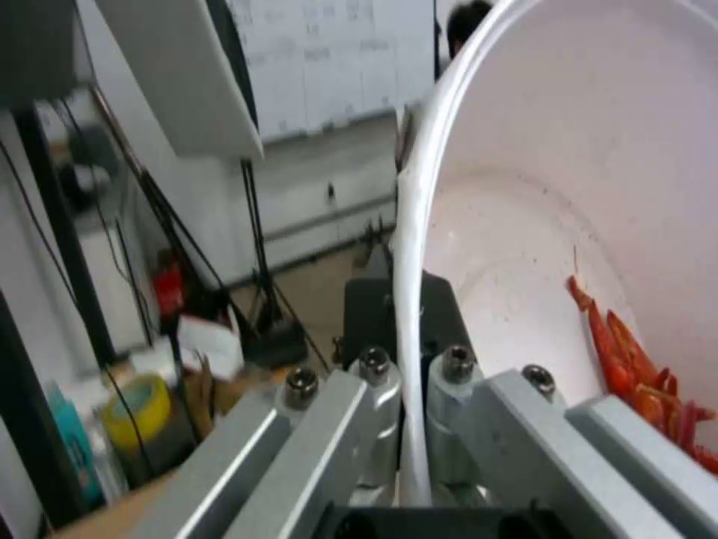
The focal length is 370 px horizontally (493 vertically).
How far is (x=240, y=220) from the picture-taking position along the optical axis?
265.6 centimetres

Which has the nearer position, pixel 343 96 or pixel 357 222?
pixel 343 96

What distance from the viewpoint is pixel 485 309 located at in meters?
0.21

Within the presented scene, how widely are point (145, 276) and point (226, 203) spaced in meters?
0.77

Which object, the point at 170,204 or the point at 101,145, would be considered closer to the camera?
the point at 101,145

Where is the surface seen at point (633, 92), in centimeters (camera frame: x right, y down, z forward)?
(15.1, -7.3, 19.8)

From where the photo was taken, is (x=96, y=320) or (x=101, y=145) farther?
(x=101, y=145)

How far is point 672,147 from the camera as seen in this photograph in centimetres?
20.2

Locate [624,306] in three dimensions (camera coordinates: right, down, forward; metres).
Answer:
(0.166, 0.018, 0.226)

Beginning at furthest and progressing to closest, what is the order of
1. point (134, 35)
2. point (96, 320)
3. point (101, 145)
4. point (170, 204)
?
point (170, 204), point (101, 145), point (134, 35), point (96, 320)

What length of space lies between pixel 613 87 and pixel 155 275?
2.48 m

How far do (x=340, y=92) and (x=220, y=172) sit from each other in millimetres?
947

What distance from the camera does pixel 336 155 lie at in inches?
113.14

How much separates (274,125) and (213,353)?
1273 millimetres

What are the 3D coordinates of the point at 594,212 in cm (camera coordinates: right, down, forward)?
(14.8, -2.7, 22.7)

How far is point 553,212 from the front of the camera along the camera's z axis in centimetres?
22.6

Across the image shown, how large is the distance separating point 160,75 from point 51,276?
702mm

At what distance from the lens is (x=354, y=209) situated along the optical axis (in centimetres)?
305.7

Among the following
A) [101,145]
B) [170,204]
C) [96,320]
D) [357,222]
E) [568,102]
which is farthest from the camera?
[357,222]

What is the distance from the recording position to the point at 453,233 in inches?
8.27

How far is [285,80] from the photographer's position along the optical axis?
2407 mm

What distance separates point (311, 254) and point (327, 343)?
38.04 inches

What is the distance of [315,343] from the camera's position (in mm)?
2158
